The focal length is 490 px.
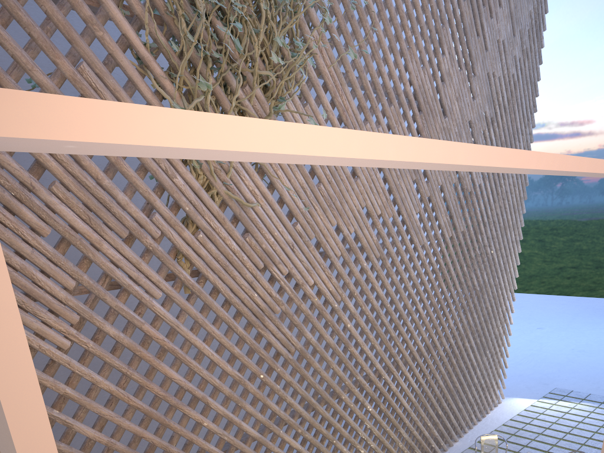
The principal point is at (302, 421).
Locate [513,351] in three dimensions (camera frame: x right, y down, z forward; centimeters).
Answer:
(298, -99, 684)

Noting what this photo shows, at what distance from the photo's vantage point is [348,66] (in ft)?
7.08

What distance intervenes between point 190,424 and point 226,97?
7.56ft

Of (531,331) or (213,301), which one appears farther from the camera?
(531,331)

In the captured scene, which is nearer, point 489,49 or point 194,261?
point 194,261

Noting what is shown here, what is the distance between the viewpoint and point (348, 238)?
2419 mm

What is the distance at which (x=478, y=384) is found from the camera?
14.3 ft

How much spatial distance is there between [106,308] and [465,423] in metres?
3.17

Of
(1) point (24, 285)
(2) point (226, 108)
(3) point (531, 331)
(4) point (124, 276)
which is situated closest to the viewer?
(1) point (24, 285)

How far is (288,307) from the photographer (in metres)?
2.17

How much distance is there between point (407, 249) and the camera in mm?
2925

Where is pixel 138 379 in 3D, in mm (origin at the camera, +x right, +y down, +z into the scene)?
(-558, -143, 1654)

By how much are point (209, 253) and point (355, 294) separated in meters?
0.99

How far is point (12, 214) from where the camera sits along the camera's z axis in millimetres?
1319

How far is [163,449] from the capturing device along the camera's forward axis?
1801 mm

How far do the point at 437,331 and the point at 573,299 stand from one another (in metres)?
8.57

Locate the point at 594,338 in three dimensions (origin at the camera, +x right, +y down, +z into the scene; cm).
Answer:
(437, -124, 725)

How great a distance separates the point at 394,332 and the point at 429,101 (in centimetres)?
130

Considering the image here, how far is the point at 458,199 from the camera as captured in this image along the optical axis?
11.2 feet

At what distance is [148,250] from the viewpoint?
1.65m

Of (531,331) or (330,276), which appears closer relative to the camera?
(330,276)

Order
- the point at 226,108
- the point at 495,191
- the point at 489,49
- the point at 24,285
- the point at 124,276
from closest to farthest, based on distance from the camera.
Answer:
the point at 24,285 < the point at 124,276 < the point at 226,108 < the point at 489,49 < the point at 495,191

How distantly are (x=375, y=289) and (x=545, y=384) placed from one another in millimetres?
3620
